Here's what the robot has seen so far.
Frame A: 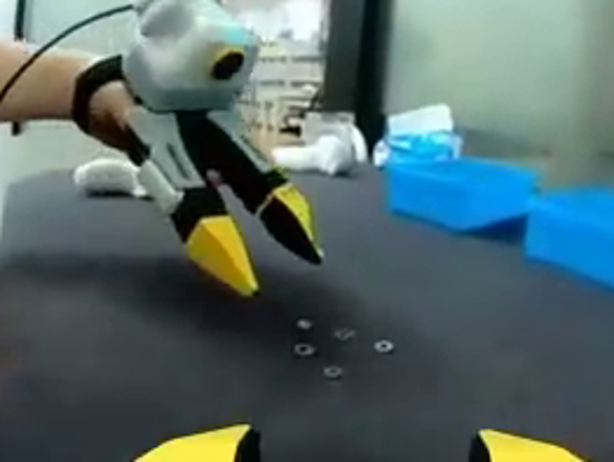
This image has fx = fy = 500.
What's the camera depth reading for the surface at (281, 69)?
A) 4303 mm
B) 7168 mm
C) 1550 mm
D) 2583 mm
C
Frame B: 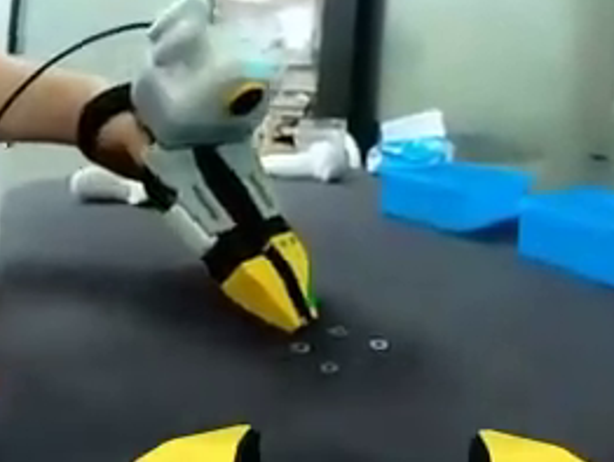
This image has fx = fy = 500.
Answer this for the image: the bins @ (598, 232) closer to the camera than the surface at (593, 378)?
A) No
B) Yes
A
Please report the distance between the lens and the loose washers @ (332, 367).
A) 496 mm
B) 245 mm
B
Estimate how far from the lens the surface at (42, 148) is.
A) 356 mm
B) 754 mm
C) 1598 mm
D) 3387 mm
C
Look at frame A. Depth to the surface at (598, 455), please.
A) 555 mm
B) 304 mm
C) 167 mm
C
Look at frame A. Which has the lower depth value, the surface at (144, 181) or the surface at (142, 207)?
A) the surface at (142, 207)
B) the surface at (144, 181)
B
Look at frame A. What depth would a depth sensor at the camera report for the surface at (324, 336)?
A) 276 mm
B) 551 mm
A
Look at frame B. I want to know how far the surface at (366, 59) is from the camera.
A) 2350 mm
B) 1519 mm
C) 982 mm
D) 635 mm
C
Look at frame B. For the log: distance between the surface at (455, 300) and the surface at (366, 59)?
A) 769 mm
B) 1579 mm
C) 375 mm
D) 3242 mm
A
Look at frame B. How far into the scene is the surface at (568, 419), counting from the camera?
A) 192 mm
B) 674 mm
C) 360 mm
A
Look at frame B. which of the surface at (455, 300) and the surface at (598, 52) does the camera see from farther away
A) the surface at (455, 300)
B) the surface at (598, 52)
B
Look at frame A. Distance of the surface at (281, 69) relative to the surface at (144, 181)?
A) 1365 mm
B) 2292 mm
A
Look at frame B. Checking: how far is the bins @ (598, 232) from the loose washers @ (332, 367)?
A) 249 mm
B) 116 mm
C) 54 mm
A
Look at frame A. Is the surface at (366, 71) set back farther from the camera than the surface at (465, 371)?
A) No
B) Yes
B
